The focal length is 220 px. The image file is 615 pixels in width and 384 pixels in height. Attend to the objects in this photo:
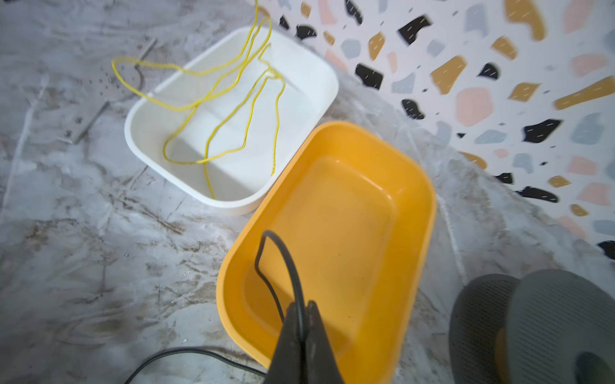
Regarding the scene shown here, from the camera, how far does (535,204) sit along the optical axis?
1.254 feet

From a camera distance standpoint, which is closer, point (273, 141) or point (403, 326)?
point (403, 326)

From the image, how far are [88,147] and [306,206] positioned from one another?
0.274m

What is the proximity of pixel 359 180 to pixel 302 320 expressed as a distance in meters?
0.251

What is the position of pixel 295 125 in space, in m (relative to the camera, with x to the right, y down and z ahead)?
(-0.010, -0.091, 0.328)

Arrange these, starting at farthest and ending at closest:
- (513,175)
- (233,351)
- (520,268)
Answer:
(513,175), (520,268), (233,351)

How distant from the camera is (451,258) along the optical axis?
0.297 meters

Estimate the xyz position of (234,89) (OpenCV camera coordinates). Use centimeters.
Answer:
(-10.4, -14.5, 33.2)

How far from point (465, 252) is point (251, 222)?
0.988ft

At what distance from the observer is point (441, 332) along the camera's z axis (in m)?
0.257

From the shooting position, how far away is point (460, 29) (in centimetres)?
29.4

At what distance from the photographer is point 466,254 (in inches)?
11.96

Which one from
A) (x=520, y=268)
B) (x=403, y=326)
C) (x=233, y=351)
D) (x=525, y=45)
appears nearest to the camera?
(x=403, y=326)

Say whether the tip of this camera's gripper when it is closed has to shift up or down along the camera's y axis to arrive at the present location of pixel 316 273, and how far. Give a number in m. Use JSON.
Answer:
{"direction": "down", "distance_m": 0.041}

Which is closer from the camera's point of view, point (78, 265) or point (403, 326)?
point (403, 326)

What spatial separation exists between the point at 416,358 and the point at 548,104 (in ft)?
1.160

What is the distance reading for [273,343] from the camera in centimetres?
20.6

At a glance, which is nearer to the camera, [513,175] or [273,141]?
[273,141]

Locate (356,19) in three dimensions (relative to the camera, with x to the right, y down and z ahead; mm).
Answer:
(89, -264, 358)

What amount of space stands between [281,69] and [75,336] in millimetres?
378

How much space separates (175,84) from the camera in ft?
0.813

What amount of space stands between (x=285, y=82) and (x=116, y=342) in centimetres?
36.3

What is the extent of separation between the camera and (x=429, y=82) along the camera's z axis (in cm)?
35.7

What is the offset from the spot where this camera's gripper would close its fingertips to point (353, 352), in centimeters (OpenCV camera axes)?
(5.2, 10.4, 12.3)

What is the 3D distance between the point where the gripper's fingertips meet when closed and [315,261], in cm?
16.7

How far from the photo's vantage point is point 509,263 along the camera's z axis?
31.1 cm

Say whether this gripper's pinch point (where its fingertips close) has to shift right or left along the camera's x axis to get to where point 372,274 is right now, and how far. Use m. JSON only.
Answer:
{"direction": "right", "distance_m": 0.087}
